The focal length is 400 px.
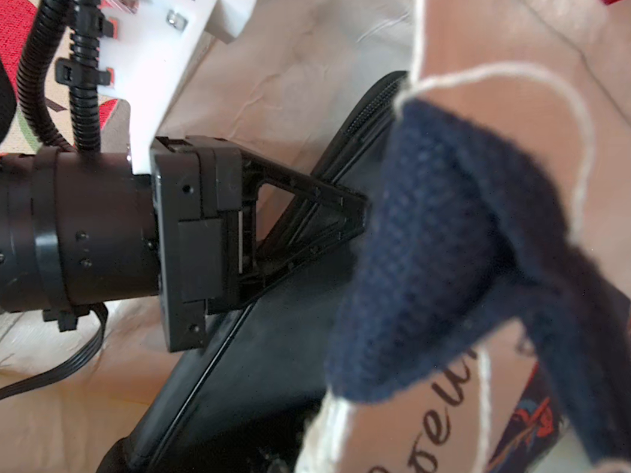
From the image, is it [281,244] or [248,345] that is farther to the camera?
[248,345]

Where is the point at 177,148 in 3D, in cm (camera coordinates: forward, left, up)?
(12.1, 4.2, 2.5)

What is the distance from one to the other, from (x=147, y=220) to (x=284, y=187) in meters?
0.048

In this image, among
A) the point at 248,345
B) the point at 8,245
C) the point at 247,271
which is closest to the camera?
the point at 8,245

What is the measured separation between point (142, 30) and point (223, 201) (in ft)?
0.186

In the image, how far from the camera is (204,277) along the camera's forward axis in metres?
0.131

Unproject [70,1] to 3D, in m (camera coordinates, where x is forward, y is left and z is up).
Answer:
(0.116, 0.072, 0.064)

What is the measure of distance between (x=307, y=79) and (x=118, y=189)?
109 mm

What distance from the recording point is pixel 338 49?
0.192 meters

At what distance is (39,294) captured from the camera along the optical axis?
0.121 metres

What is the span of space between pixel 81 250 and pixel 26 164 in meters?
0.030

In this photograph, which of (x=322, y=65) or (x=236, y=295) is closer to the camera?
(x=236, y=295)

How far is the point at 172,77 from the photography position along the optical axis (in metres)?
0.126

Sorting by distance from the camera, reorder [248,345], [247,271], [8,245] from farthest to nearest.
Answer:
1. [248,345]
2. [247,271]
3. [8,245]

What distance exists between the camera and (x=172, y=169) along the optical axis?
0.118 meters

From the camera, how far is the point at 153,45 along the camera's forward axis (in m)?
0.128

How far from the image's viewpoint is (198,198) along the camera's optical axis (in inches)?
4.86

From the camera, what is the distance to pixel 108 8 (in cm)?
12.5

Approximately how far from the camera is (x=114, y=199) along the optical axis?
12.4 centimetres

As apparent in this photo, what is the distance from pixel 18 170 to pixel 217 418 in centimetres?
14.1

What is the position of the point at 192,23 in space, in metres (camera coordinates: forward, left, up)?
(0.129, 0.040, 0.063)
